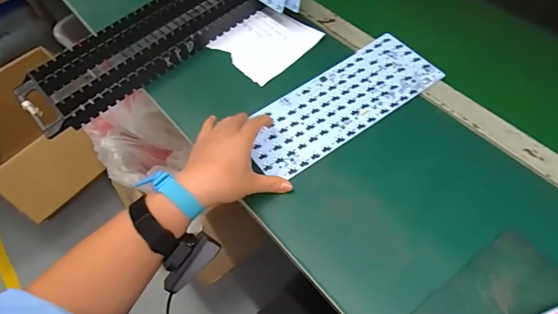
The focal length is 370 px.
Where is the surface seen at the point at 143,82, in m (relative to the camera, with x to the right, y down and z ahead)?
(-0.216, -0.119, 0.587)

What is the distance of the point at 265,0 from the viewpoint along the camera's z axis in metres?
0.634

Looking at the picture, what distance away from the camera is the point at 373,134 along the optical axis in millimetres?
510

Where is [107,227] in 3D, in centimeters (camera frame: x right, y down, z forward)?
(-17.9, 7.4, 38.5)

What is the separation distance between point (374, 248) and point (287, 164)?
0.499ft

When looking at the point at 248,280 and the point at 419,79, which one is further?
the point at 248,280

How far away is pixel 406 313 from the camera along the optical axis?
390 mm

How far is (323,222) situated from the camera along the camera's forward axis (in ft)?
1.489

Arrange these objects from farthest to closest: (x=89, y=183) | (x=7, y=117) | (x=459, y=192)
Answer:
(x=7, y=117)
(x=89, y=183)
(x=459, y=192)

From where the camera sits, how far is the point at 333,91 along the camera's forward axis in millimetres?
555

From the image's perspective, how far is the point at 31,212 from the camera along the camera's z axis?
1108 millimetres

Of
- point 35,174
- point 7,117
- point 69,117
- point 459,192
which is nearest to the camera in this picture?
point 459,192

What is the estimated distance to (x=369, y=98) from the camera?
1.773ft

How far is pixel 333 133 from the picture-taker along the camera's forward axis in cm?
51.4

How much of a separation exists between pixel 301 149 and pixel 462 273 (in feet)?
0.794

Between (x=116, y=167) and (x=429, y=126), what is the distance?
0.765m

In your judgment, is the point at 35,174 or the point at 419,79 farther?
the point at 35,174

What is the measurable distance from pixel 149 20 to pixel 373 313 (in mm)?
582

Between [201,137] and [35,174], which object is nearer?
[201,137]

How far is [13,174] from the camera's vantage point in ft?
3.518

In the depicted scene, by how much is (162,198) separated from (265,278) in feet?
2.596

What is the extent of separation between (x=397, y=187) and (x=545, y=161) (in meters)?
0.190

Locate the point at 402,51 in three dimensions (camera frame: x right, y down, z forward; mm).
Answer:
(196, -169, 586)
